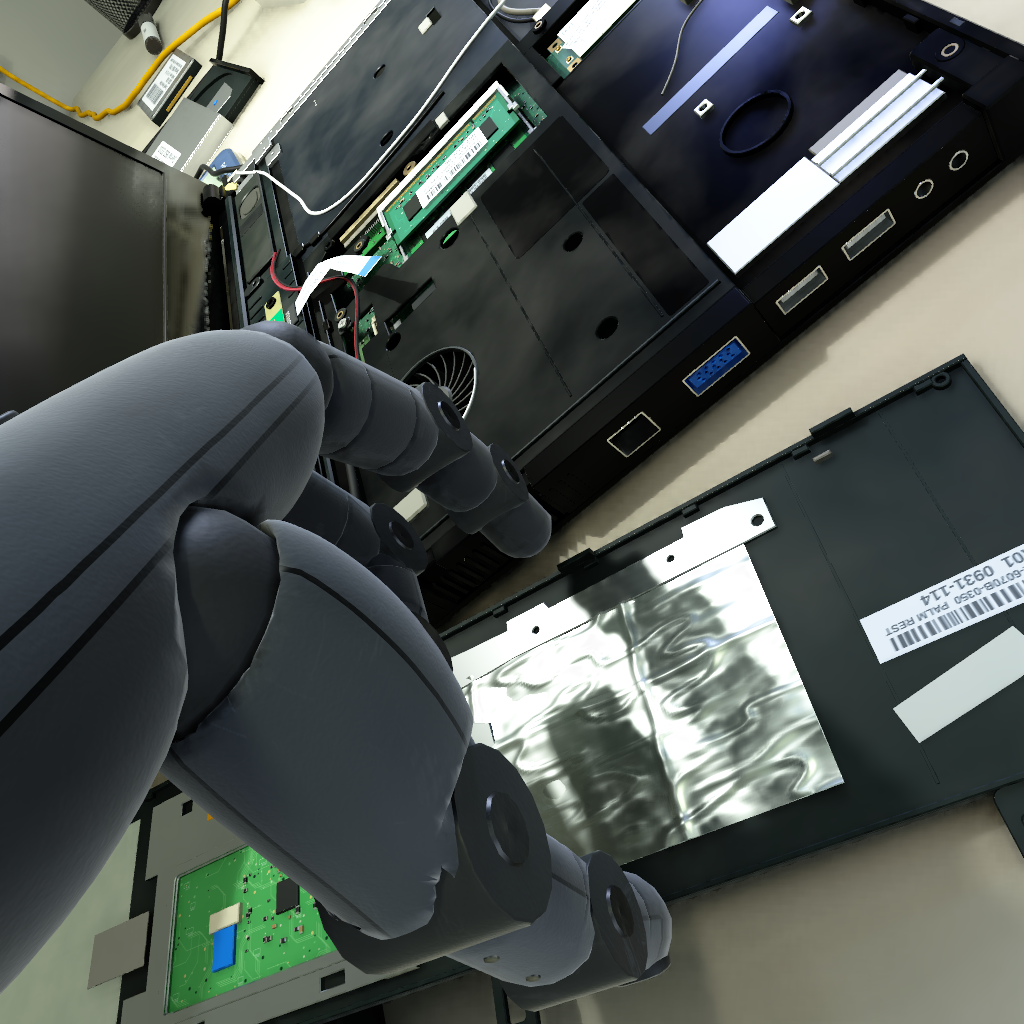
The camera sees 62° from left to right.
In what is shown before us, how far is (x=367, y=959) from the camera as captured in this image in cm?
10.4

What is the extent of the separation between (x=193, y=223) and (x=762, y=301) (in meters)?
0.359

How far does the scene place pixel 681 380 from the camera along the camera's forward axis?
0.214m

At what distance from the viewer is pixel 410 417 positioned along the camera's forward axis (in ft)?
0.522

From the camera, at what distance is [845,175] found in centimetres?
20.6

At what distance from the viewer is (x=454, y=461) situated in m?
0.178

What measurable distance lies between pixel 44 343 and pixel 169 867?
0.195 meters

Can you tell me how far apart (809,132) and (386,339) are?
15.5 cm

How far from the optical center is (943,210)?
0.200 metres

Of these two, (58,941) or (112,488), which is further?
(58,941)

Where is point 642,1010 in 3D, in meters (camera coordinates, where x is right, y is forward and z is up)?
(0.027, 0.172, -0.102)

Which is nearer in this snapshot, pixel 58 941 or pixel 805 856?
pixel 805 856

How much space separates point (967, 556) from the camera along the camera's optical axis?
0.164m

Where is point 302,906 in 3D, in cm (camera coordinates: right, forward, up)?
(-5.5, 22.1, -10.3)

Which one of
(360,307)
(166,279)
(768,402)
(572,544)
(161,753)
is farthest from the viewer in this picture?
(166,279)

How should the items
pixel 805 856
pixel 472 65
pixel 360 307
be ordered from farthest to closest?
pixel 472 65 → pixel 360 307 → pixel 805 856

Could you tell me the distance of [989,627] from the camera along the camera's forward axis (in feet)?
0.512

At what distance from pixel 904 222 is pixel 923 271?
1.3 cm

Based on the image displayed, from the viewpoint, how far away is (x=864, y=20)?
0.227 metres

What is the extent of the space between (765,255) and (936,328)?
46mm

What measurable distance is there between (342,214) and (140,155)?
18.1 centimetres

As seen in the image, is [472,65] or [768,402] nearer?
[768,402]

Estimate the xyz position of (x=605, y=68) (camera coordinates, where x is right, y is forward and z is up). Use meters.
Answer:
(0.033, 0.300, 0.158)
